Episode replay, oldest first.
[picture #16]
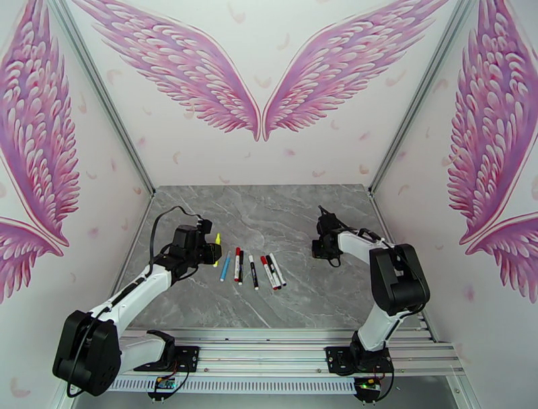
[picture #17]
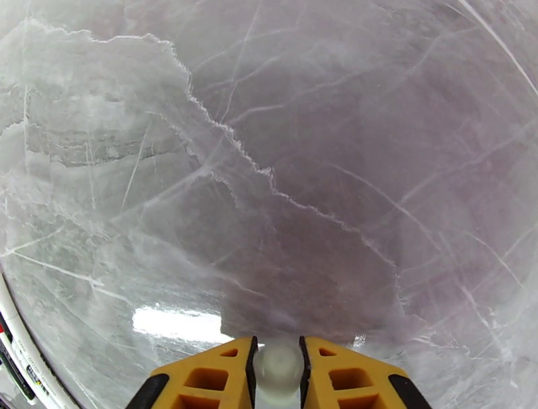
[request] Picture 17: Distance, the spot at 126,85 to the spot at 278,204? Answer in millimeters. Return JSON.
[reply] {"estimate_mm": 74}
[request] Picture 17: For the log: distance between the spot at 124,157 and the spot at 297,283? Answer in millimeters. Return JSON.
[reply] {"estimate_mm": 78}
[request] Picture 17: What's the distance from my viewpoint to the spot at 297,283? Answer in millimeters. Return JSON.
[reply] {"estimate_mm": 95}
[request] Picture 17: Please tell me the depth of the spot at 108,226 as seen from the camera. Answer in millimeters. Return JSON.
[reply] {"estimate_mm": 99}
